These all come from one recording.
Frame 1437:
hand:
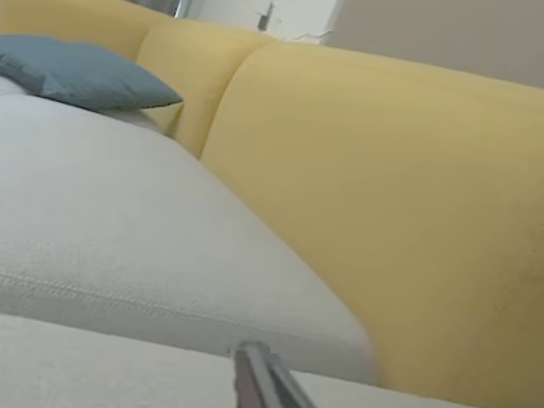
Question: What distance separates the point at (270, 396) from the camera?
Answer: 3.5 inches.

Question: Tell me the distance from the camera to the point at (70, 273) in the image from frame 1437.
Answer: 24.1 inches.

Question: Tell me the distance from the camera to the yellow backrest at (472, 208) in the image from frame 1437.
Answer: 31.8 inches.

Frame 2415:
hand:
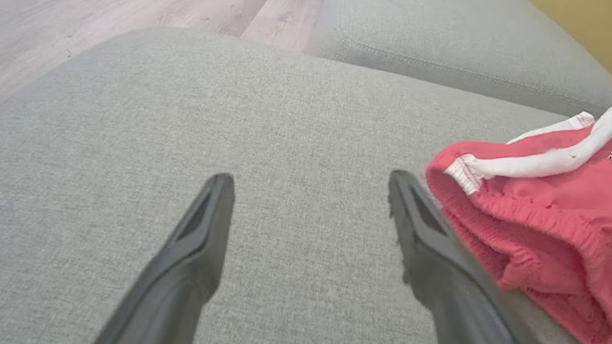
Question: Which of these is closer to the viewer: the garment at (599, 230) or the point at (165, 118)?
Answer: The garment at (599, 230).

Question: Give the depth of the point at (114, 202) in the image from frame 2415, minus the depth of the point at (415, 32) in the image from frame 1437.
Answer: -54.9 inches.

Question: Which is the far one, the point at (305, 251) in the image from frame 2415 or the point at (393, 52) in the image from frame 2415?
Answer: The point at (393, 52) in the image from frame 2415.

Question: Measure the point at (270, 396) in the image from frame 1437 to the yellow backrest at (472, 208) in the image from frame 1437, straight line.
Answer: 29.8 inches.

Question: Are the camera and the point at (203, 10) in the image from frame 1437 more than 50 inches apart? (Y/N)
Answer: Y.

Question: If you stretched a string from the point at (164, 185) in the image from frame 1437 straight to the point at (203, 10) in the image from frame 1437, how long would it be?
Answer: 95.8 inches.

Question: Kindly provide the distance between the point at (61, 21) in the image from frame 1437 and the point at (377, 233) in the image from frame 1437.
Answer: 88.1 inches.

